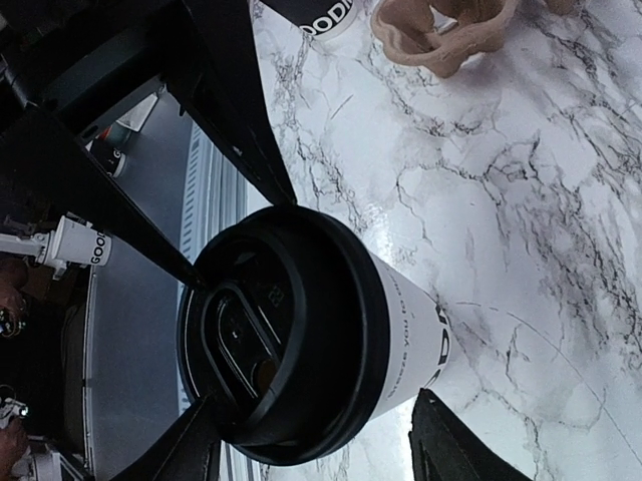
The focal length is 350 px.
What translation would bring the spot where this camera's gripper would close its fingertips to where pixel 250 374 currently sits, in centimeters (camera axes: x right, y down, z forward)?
(-2.0, -1.0, 0.5)

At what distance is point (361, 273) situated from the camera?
8.9 centimetres

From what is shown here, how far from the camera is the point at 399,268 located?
8.33 inches

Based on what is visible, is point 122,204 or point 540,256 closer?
point 122,204

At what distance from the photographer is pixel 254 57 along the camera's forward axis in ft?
0.311

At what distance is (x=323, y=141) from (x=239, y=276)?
8.09 inches

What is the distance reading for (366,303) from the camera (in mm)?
86

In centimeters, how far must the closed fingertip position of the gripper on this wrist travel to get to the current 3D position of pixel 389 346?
3.1

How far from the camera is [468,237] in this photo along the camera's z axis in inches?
7.39

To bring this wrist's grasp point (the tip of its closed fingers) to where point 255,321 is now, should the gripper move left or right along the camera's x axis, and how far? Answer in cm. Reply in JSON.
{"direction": "left", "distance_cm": 1.8}

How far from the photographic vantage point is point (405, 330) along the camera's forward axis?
0.102 m

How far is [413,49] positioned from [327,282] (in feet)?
0.677

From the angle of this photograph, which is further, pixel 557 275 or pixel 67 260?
pixel 67 260

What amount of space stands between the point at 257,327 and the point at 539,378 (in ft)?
0.478

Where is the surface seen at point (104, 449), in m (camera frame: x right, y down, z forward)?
(-0.357, 0.362, 0.442)

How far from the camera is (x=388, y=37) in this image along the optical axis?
21.0 cm

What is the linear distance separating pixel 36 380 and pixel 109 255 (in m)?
0.485

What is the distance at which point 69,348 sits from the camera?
28.42 inches

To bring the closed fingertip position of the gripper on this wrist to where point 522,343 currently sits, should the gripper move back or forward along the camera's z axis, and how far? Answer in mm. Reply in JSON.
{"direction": "forward", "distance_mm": 58}

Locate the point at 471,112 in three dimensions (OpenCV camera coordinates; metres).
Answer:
(0.106, -0.084, 0.205)

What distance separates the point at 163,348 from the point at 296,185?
0.835ft

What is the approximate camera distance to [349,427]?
0.268ft

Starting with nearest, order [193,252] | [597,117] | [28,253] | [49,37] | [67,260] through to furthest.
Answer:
[49,37]
[597,117]
[193,252]
[67,260]
[28,253]

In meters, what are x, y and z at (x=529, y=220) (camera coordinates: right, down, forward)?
(0.120, -0.010, 0.166)

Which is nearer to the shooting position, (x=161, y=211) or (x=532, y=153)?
(x=532, y=153)

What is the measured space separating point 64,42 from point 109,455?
24.01 inches

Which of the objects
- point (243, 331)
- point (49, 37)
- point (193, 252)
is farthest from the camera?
point (193, 252)
